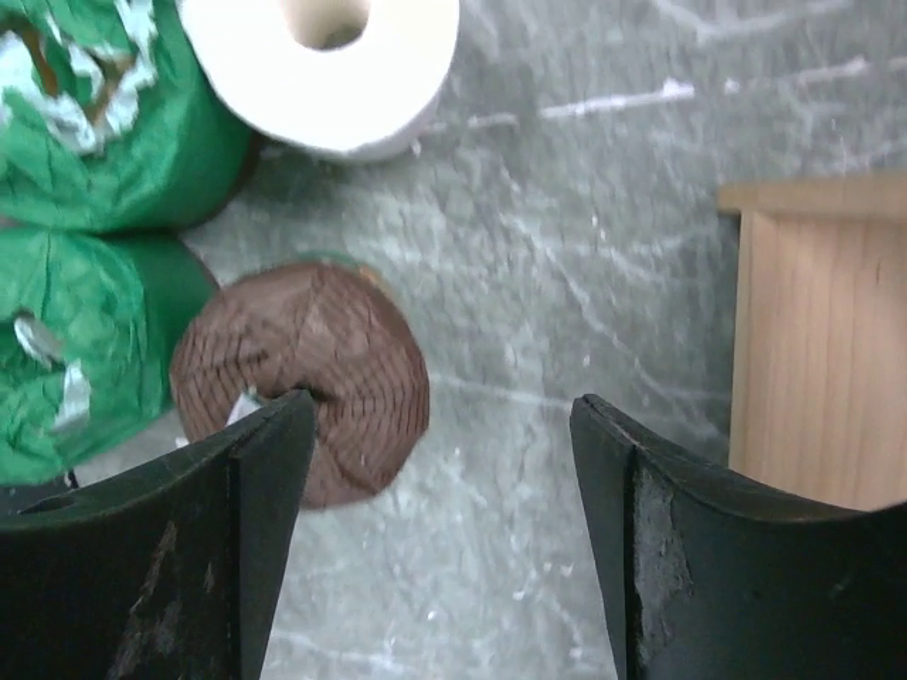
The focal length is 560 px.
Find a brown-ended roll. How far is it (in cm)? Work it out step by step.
Location: (313, 326)
Edge pixels: (202, 313), (418, 437)
Apparent size = √((418 - 202)² + (437 - 313)²) = 249 px
Real size ≈ 10.7 cm
Depth = focal length × real size / apparent size = 560 × 10.7 / 249 = 24.1 cm
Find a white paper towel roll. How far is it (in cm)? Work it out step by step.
Location: (357, 99)
Edge pixels: (210, 80), (444, 80)
Apparent size = 444 - 210 = 234 px
Real size ≈ 9.0 cm
Depth = focal length × real size / apparent size = 560 × 9.0 / 234 = 21.5 cm
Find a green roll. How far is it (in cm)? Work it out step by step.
Location: (95, 312)
Edge pixels: (108, 240), (108, 448)
Apparent size = 448 - 240 = 208 px
Real size ≈ 8.7 cm
Depth = focal length × real size / apparent size = 560 × 8.7 / 208 = 23.4 cm
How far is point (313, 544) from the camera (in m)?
0.392
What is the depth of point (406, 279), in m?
0.354
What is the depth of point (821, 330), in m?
0.319
